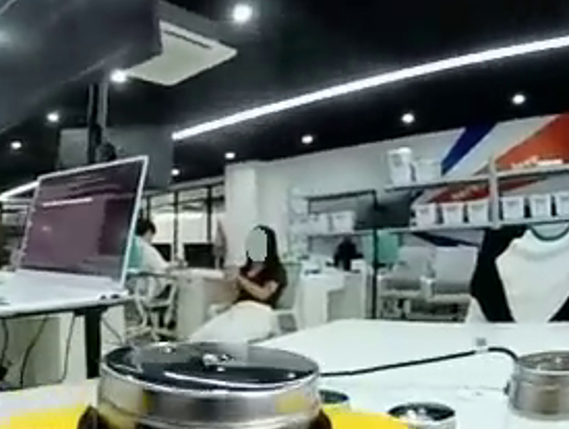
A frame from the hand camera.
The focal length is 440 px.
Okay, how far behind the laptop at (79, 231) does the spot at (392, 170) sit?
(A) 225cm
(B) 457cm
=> B
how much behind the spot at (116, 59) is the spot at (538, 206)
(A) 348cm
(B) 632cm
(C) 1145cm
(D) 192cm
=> A
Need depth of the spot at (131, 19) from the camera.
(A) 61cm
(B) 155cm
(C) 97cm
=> A
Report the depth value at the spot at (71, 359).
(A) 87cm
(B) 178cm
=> B
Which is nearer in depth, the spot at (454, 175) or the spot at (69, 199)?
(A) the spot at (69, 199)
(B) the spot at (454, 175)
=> A
